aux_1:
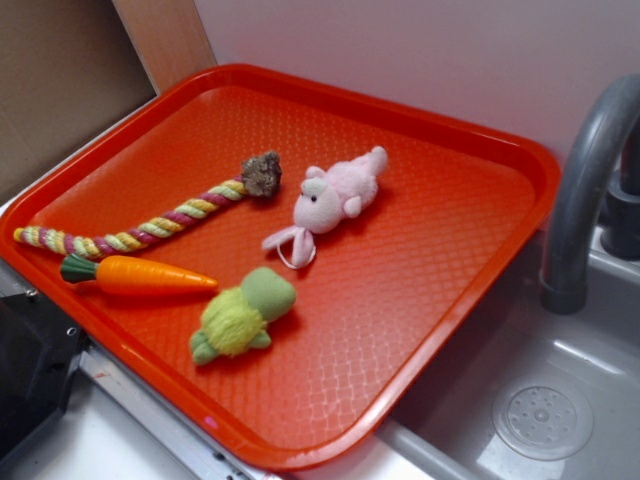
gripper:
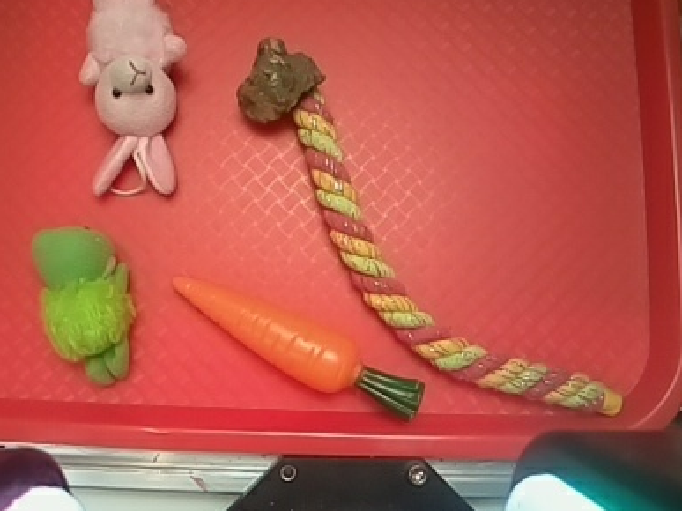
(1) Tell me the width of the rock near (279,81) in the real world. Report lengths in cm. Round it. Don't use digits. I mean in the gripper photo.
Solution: four centimetres
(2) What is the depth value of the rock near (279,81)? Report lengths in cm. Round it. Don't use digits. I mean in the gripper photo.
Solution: twenty-eight centimetres
